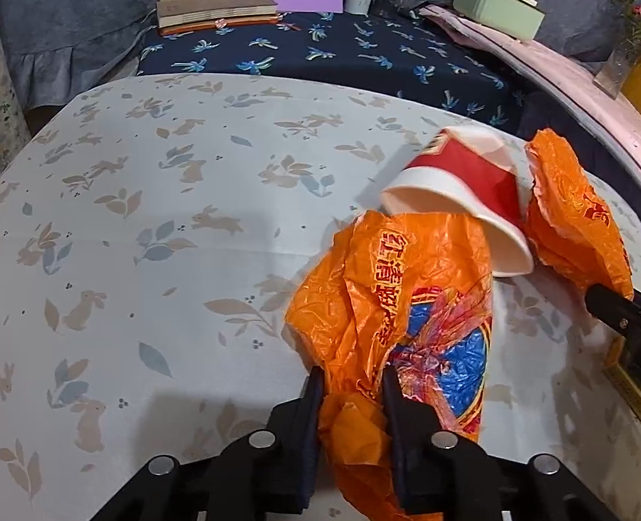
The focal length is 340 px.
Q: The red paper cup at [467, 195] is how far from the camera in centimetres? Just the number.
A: 15.3
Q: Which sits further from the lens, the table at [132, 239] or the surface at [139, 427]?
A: table at [132, 239]
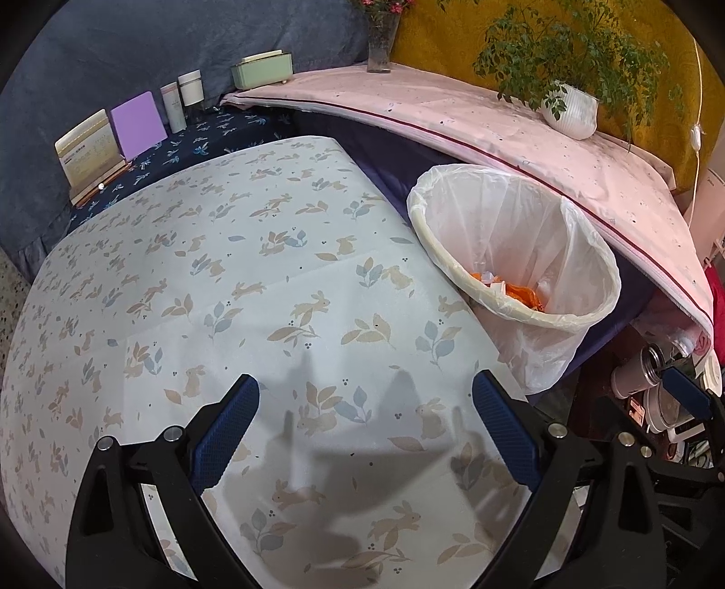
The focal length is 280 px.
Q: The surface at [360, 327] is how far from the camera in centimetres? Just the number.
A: 18.9
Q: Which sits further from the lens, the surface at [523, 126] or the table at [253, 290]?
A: surface at [523, 126]
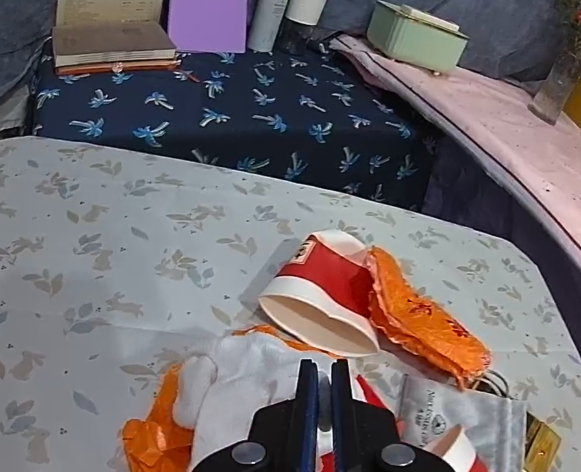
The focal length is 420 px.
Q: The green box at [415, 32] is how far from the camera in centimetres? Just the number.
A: 76.8
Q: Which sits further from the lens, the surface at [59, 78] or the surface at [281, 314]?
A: surface at [59, 78]
